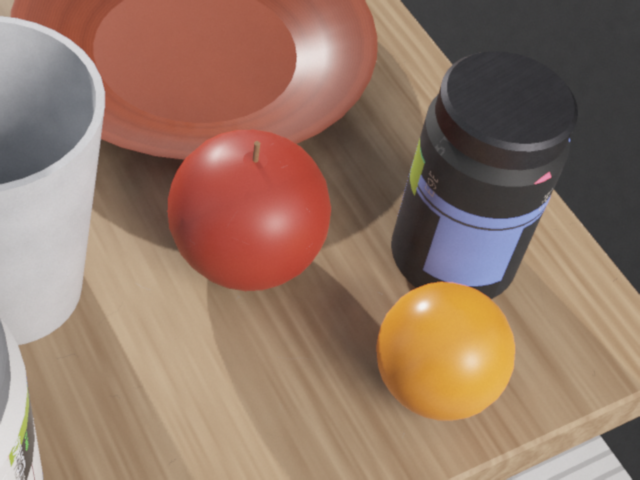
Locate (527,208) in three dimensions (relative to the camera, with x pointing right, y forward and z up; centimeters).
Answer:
(8.5, 44.8, 1.3)

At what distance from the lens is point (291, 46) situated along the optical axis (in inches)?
23.29

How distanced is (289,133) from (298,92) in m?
0.042

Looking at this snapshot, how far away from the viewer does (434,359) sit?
1.396ft

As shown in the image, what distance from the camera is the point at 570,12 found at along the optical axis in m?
1.066

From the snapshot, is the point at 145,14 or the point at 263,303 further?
the point at 145,14

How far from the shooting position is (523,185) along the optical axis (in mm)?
434

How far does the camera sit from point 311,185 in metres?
0.461

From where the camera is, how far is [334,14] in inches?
23.46

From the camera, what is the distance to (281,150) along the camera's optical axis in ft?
1.518

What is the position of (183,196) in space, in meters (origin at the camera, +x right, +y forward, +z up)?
(-0.057, 0.457, 0.018)

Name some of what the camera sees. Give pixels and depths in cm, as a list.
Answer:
- ball [445,351]: 42.5 cm

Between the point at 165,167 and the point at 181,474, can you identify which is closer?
the point at 181,474

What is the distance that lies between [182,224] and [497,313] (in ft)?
0.442

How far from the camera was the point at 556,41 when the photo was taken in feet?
3.606

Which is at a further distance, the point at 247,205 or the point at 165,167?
the point at 165,167

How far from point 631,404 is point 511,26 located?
73.5 centimetres

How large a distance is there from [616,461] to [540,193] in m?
0.866
